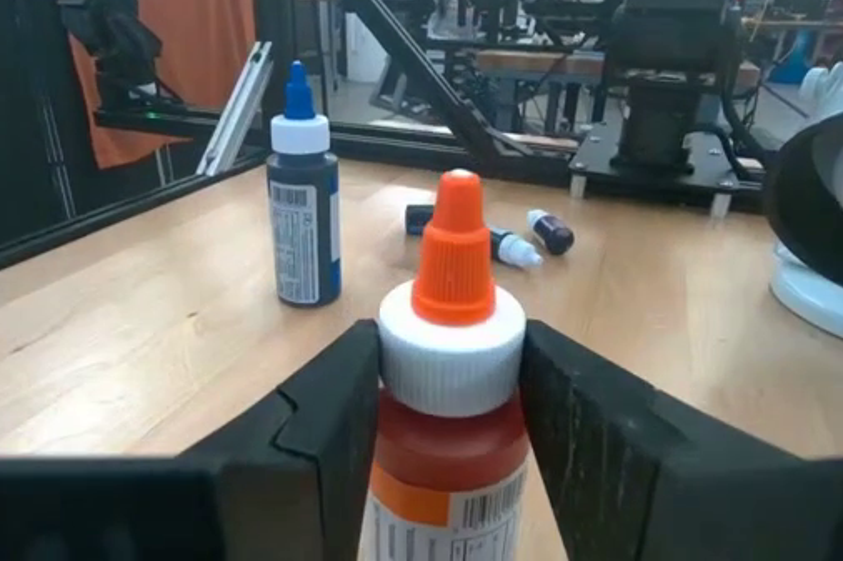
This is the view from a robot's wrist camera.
sideways offset of the orange food coloring bottle seen at <447, 460> from fingertips (mm; positive means right): -3
the orange food coloring bottle seen at <447, 460> vert. offset from the tool axis, wrist cam (mm; positive means up): -9
